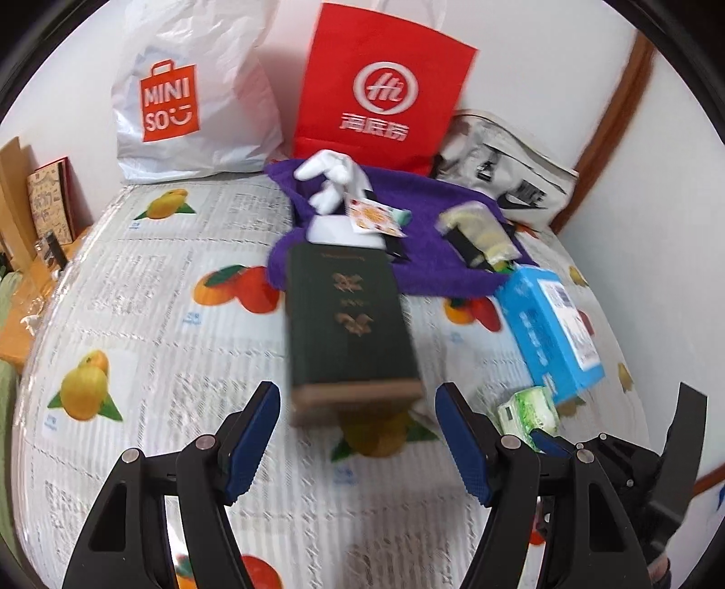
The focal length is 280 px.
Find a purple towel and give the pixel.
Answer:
(422, 254)

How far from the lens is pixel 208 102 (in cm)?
20.9

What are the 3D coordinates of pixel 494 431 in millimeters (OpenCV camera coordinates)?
(45, 39, 79)

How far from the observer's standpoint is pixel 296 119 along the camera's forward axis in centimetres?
34.9

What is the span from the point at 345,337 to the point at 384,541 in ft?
0.483

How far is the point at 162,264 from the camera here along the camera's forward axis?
0.738 feet

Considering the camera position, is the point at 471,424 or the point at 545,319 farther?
the point at 545,319

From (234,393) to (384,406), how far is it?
108 millimetres

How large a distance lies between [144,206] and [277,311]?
0.251 meters

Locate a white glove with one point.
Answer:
(331, 181)

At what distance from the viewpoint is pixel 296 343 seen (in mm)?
154

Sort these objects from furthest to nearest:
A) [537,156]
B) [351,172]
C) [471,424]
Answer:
[537,156]
[351,172]
[471,424]

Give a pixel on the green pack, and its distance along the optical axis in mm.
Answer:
[530, 410], 209 mm

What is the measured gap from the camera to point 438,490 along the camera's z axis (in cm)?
17.5

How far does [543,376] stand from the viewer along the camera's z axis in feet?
0.803

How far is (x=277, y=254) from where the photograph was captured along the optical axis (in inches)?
8.86

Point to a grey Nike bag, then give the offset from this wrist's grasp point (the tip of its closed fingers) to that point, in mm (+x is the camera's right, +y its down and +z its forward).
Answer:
[512, 181], offset (283, -277, 278)

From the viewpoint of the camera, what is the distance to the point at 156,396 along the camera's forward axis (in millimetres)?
159

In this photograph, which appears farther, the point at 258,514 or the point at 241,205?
the point at 241,205

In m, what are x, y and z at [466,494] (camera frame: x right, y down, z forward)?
(0.087, 0.144, 0.176)

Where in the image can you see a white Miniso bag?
[181,100]

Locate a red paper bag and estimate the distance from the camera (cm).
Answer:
[381, 91], 29.4 cm

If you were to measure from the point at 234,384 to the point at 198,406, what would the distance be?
32mm
